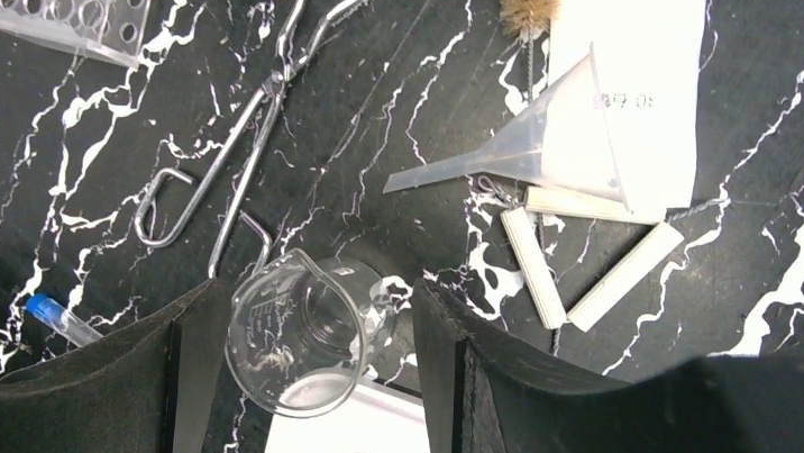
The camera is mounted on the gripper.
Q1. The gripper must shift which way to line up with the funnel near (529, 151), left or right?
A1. right

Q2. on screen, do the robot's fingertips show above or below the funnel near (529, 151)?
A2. below

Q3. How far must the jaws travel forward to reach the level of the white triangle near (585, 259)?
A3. 1.7in

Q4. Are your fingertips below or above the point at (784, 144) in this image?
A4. below

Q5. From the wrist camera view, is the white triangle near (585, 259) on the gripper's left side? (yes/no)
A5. no

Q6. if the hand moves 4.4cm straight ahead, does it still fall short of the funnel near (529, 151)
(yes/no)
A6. yes

